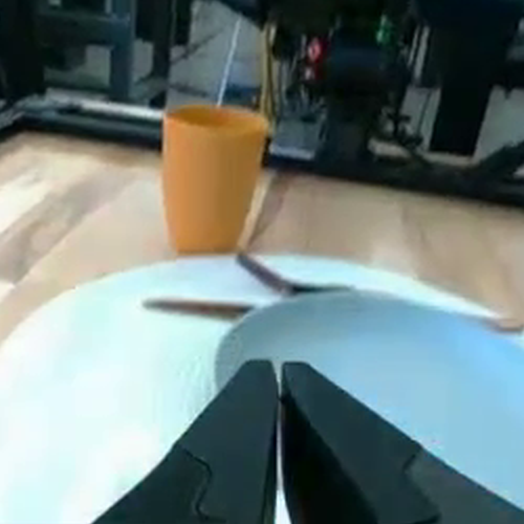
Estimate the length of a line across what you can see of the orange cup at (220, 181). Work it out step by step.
True span: about 6.9 cm
Endpoints: (162, 177), (256, 184)
Apparent span = sqrt((256 - 162)^2 + (184 - 177)^2) = 94 px
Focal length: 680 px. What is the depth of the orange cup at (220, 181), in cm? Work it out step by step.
Distance = focal length * true span / apparent span = 680 * 6.9 / 94 = 49.9 cm
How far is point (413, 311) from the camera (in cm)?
40.7
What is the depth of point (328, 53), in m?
0.670
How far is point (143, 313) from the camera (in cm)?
39.5
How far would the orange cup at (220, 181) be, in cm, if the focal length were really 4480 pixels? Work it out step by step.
Distance = focal length * true span / apparent span = 4480 * 6.9 / 94 = 328.9 cm
